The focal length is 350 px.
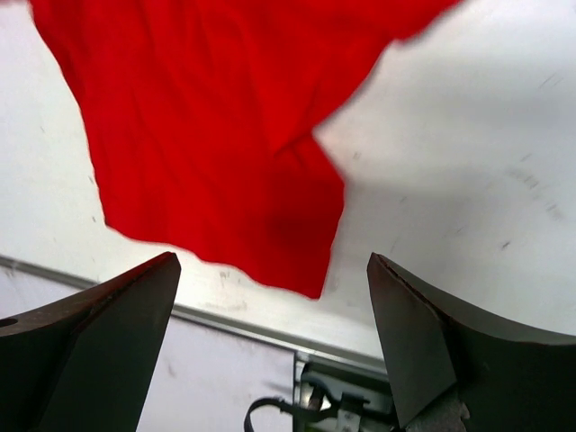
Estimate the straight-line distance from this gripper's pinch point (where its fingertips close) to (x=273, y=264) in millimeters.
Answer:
77

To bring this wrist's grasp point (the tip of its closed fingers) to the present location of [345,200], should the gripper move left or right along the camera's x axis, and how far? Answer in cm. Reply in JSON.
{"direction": "right", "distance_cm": 3.7}

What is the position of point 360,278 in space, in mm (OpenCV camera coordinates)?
(44, 34, 213)

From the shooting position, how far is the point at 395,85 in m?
0.15

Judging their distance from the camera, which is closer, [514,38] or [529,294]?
[514,38]

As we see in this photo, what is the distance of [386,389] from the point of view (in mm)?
248

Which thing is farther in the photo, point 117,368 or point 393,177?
point 393,177

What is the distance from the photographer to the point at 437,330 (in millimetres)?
82

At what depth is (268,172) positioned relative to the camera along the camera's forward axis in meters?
0.19

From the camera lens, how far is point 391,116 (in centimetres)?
16.1

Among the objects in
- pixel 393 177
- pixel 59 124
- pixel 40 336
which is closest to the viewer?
pixel 40 336

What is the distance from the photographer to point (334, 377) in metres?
0.26

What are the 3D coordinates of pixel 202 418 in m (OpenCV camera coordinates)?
(-0.091, 0.207, 0.367)

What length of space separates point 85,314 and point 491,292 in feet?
0.63

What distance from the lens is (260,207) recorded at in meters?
0.21

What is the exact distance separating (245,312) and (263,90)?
16.2 centimetres

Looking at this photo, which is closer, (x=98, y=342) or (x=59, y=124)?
(x=98, y=342)

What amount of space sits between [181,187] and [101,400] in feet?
0.48

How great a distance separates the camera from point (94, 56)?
190 mm

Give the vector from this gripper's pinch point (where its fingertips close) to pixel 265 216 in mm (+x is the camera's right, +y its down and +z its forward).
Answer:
(-7, -19, 59)

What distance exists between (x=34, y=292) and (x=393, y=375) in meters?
0.37

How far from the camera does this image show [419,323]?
0.304 ft

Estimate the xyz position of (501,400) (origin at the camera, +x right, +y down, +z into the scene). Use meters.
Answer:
(0.037, 0.031, 0.060)

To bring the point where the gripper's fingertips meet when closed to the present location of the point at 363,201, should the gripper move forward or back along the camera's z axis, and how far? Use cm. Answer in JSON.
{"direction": "forward", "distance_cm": 3.7}

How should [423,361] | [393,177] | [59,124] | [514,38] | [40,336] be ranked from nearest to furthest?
[40,336], [423,361], [514,38], [393,177], [59,124]

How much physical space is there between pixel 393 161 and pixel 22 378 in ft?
0.52

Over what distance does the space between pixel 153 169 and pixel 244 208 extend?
63mm
